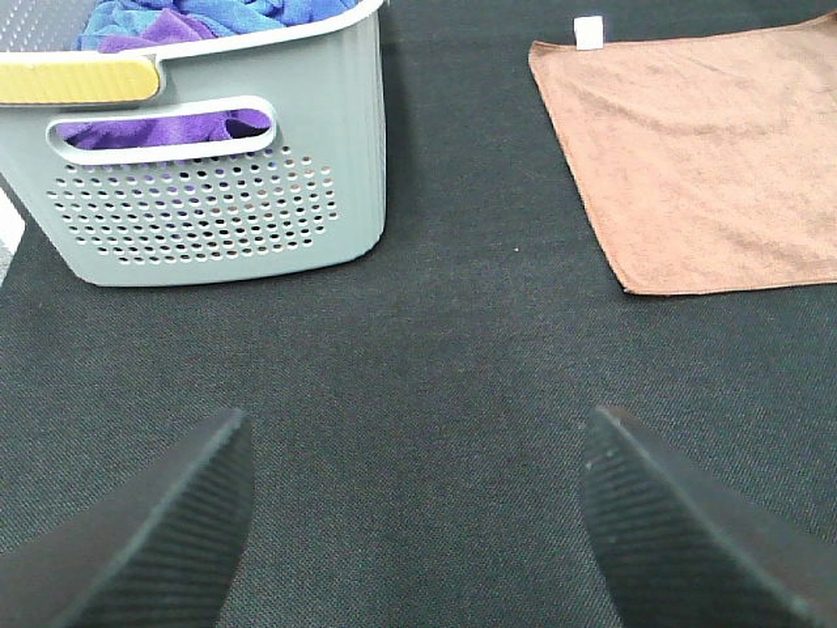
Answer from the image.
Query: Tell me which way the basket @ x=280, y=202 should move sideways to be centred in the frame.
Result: right
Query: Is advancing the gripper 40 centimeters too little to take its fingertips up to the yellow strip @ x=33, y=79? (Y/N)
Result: N
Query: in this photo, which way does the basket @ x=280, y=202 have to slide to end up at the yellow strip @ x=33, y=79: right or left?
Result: left
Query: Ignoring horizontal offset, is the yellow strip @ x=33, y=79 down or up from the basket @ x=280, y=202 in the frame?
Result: up
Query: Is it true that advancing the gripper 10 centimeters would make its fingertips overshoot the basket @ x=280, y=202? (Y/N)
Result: N
